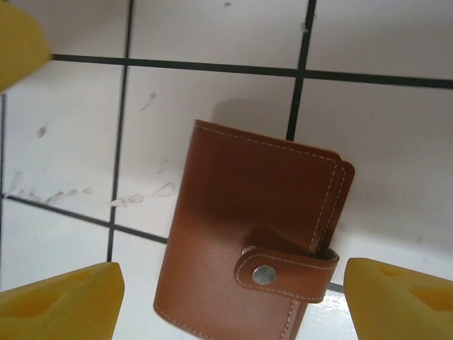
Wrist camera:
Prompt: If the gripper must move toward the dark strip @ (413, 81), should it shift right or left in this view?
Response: right

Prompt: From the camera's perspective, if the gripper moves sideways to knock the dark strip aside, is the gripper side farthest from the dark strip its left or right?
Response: left

